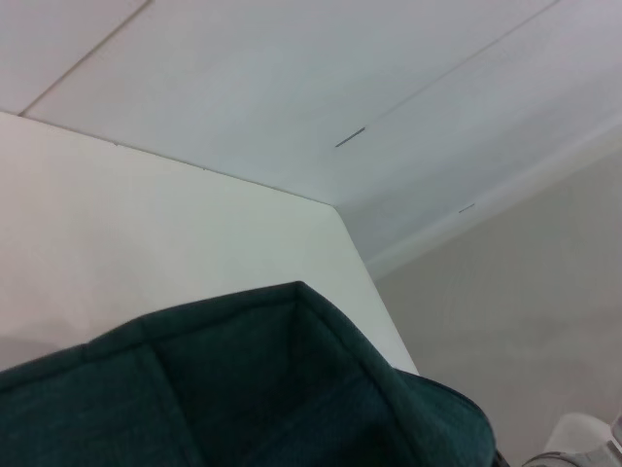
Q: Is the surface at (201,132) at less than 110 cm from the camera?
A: yes
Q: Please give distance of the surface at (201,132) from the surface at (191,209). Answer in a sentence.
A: The distance separating the surface at (201,132) and the surface at (191,209) is roughly 7.6 cm.
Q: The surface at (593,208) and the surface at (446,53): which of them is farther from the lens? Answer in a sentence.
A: Of the surface at (593,208) and the surface at (446,53), the one with the larger depth is the surface at (593,208).
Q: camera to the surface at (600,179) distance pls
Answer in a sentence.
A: The surface at (600,179) lies at roughly 134.0 cm from the camera.
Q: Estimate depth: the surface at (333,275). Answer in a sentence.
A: The surface at (333,275) sits 82.1 cm from the camera.
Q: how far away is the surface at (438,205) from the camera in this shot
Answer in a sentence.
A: The surface at (438,205) appears at a camera distance of 117.4 cm.
